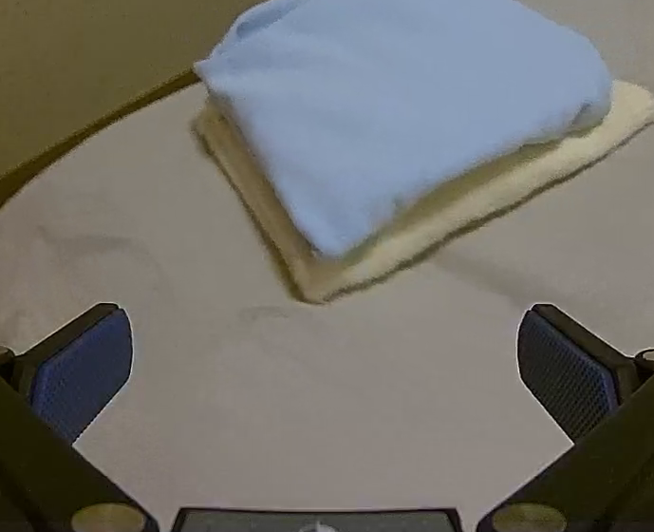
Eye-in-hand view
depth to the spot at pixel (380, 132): 20 in
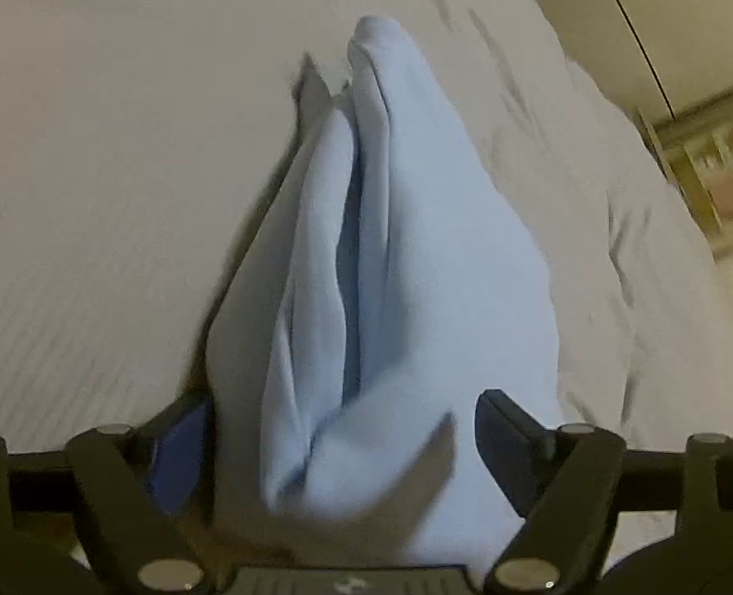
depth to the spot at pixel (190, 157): 7 in
